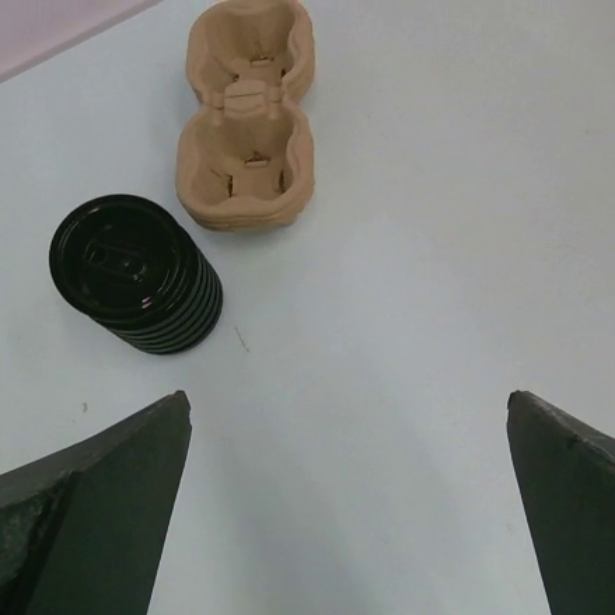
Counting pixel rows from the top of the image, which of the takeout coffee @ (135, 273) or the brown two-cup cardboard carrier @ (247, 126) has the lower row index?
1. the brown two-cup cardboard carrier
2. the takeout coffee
1. the brown two-cup cardboard carrier
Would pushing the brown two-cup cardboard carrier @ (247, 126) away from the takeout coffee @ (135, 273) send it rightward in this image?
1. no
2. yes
2. yes
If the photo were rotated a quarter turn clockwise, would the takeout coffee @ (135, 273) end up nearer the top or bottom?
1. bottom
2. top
2. top
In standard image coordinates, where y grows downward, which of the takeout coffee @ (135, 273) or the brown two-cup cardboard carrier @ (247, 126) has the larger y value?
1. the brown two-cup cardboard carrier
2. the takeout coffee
2. the takeout coffee
